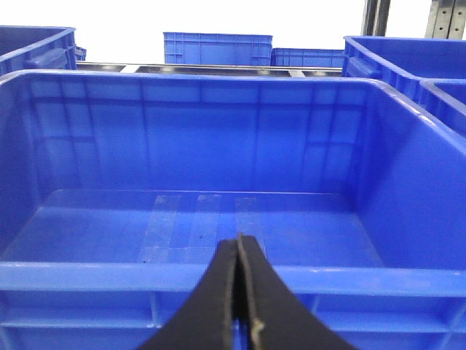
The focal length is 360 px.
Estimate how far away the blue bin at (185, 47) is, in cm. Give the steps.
Physical size ~ 30.8 cm
Opposite edges: (165, 47), (271, 51)
Size in the image = sqrt((271 - 165)**2 + (51 - 47)**2) = 106 px
Depth = focal length * physical size / size in the image = 360 * 30.8 / 106 = 104.6 cm
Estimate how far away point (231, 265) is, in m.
0.094
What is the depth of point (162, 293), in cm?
16.8
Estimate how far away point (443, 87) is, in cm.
40.7
